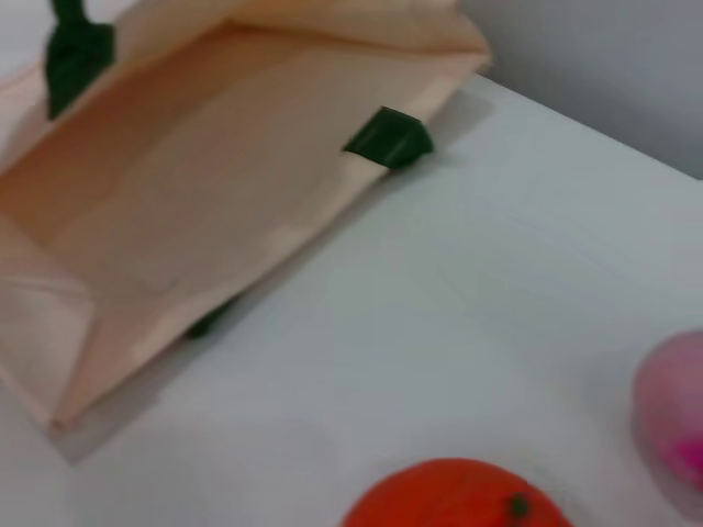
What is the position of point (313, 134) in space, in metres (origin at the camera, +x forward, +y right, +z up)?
(0.411, -0.028, 0.081)

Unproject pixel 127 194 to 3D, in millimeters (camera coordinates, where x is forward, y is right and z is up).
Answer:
(391, -135, 41)

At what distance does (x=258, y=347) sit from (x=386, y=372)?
0.064 metres

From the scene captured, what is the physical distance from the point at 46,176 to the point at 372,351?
9.11 inches

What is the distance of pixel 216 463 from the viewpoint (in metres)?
0.284

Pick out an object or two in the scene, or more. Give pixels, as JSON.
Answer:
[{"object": "fruit", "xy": [456, 496]}]

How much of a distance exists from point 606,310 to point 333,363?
0.136 m

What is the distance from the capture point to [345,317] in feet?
1.089

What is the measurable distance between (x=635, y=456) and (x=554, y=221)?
0.138m

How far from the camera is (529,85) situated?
48.3 cm

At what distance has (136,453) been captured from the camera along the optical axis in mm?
290

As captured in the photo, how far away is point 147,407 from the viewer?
11.97 inches

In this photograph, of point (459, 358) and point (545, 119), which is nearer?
point (459, 358)

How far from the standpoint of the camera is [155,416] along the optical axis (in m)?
0.301

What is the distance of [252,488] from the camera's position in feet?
0.907

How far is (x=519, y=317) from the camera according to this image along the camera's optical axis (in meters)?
0.326

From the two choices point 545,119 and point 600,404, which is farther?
point 545,119
